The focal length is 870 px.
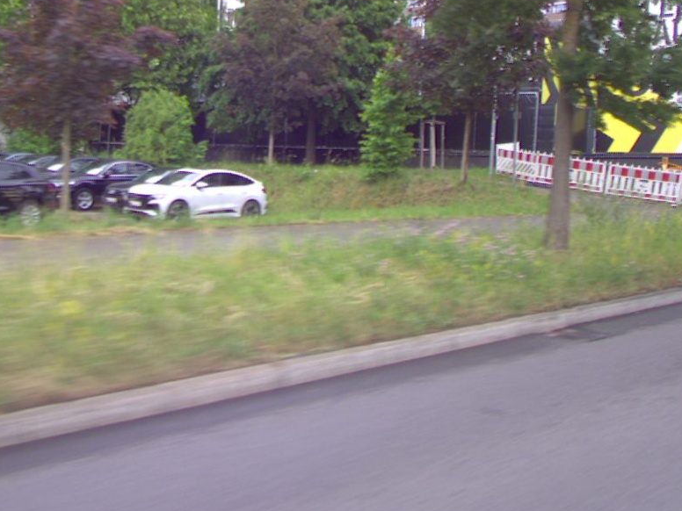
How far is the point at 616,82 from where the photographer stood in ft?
41.2

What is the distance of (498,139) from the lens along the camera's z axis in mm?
31044

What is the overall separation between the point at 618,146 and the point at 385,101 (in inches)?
477

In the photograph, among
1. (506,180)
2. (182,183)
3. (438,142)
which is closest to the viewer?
(182,183)

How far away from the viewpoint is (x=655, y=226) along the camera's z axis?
13.8 meters

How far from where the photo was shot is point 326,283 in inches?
300

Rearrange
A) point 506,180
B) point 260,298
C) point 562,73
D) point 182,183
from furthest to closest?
point 506,180 → point 182,183 → point 562,73 → point 260,298

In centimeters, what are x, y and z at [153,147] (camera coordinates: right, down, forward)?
(-693, -385, 3153)

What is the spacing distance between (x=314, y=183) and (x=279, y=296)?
20710 mm

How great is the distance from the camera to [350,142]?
39.2 meters

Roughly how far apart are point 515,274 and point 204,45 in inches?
1100

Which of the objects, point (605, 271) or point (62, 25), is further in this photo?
point (62, 25)

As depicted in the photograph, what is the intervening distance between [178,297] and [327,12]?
27.2 m

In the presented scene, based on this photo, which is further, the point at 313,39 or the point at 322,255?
the point at 313,39

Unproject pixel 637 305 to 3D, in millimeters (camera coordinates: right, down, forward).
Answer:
(3179, 496, 10206)

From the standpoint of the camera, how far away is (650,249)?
1227 cm

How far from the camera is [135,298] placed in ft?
24.1

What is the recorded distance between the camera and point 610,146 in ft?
115

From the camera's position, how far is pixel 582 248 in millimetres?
12079

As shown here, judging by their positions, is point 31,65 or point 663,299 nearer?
point 663,299

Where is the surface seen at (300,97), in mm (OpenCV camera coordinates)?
(-1609, -5934, 33840)

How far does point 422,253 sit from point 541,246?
2500 millimetres

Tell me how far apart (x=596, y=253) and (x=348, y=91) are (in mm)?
22640
